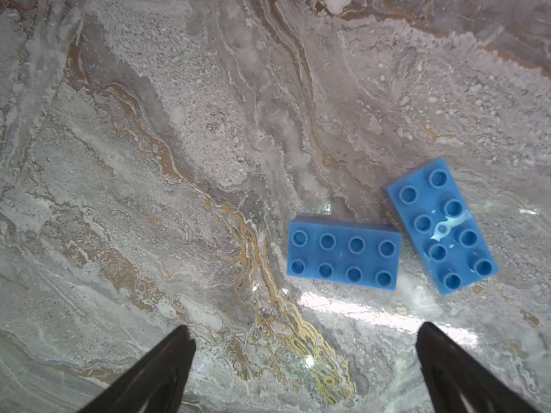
Q1. alignment move for the blue lego block at pixel (346, 252)? In inches, please. Roughly is fine. Write numbers in words.
A1. Right by one inch; up by zero inches.

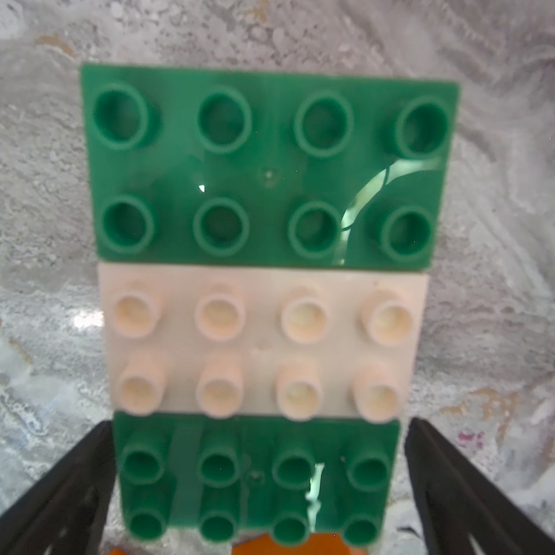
Q2. alignment move for the green brick at pixel (223, 182)? In inches, please. Roughly is fine. Write numbers in words.
A2. Left by zero inches; up by three inches.

